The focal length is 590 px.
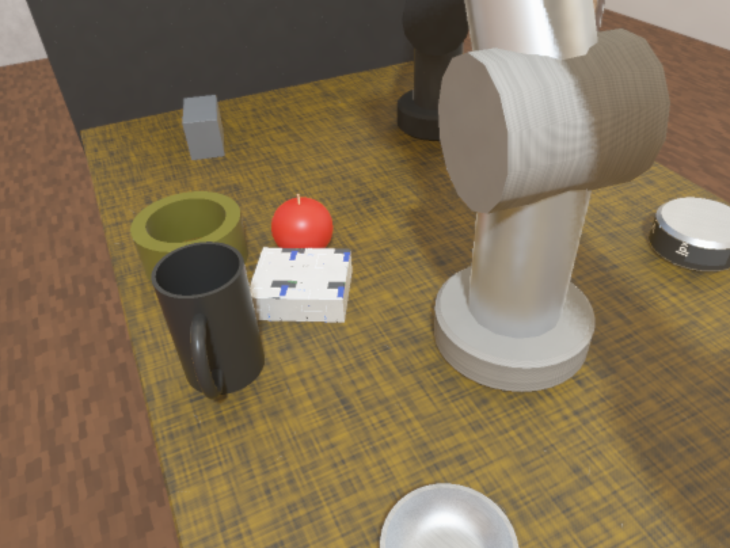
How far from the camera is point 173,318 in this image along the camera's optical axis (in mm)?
423

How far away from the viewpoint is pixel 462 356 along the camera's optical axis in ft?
1.508

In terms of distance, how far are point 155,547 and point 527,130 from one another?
109.8 centimetres

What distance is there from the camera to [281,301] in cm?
51.7

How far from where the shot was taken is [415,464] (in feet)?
1.357

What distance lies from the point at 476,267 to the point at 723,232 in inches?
10.75

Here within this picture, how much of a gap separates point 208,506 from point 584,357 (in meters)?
0.300

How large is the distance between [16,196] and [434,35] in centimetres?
194.0

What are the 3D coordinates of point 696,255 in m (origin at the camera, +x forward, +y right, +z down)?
(0.549, 0.309, -0.017)

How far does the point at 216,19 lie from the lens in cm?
94.1

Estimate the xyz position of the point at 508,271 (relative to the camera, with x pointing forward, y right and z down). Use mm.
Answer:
(420, 102, -1)

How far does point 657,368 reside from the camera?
1.549 ft

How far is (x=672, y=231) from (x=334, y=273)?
0.321 meters

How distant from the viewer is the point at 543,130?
1.087 ft

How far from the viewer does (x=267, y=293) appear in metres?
0.520

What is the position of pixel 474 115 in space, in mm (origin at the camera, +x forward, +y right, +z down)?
(361, 66, -95)

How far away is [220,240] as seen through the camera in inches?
21.78
